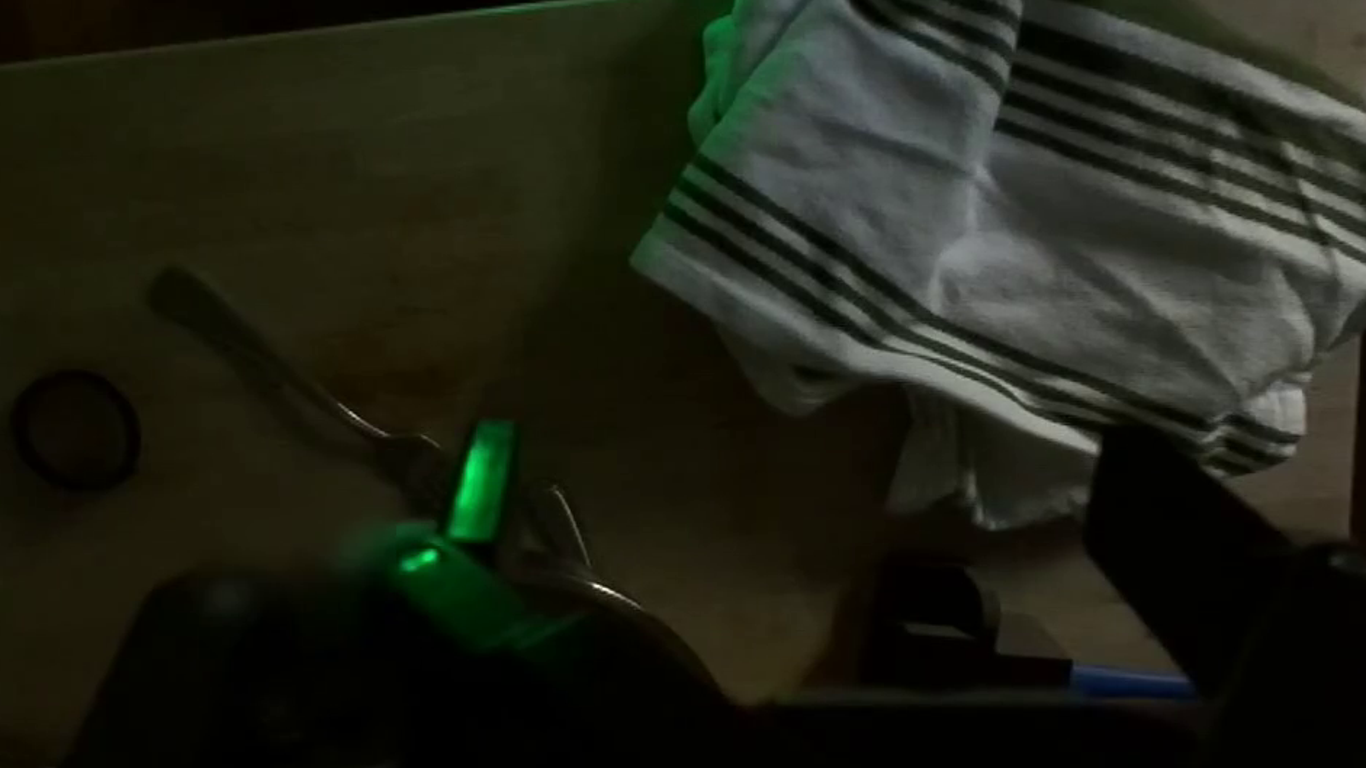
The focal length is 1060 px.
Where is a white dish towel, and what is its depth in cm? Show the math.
Location: (1035, 209)
Opposite edges: (721, 19), (1304, 427)
Size in the image = √((1304 - 721)² + (427 - 19)²) = 712 px
Physical size ≈ 32.3 cm
Depth = focal length × physical size / size in the image = 1060 × 32.3 / 712 = 48.1 cm
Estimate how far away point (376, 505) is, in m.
0.530
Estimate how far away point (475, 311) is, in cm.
50.7
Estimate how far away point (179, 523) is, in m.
0.533
